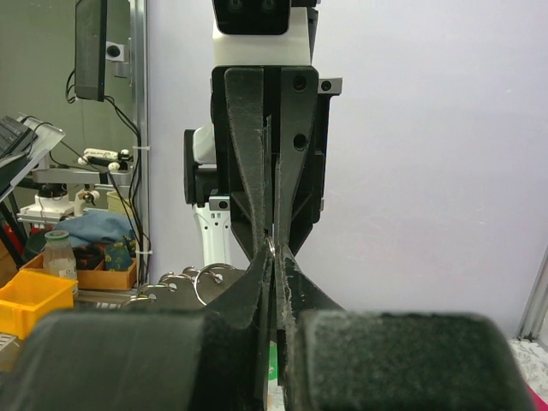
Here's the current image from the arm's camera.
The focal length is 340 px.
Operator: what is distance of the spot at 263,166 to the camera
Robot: Around 7.1 in.
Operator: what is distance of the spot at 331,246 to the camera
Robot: Around 33.1 in.
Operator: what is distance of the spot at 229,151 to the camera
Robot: Around 8.0 in.
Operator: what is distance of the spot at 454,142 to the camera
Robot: Around 30.1 in.
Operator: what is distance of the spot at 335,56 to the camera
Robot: Around 28.4 in.
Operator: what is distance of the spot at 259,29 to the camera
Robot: Around 7.5 in.
